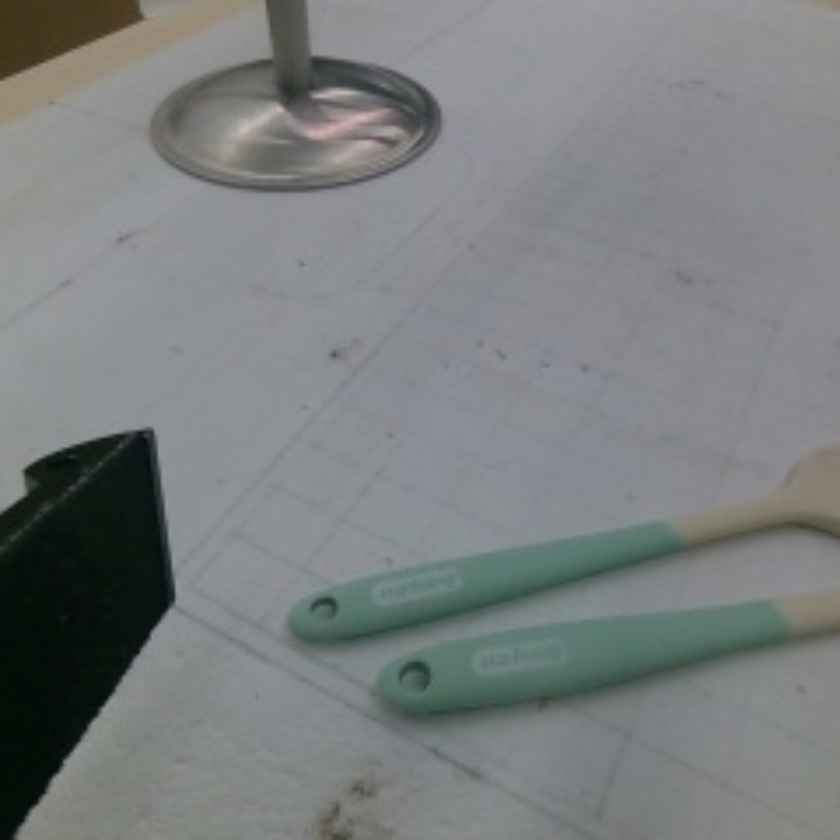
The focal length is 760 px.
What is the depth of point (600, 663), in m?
0.192
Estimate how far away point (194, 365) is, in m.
0.266
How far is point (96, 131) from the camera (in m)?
0.381
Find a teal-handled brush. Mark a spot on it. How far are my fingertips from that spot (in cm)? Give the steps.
Where the fingertips would meet: pixel (520, 469), depth ≈ 11.4 cm
Teal-handled brush: pixel (554, 659), depth ≈ 19.2 cm
Ahead = object depth - fingertip depth = 19.2 - 11.4 = 7.8 cm
Right of the fingertips ≈ 1.5 cm
Down from the fingertips ≈ 5.3 cm
Total distance = √(ahead² + right² + down²) = √(7.8² + 1.5² + 5.3²) = 9.5 cm
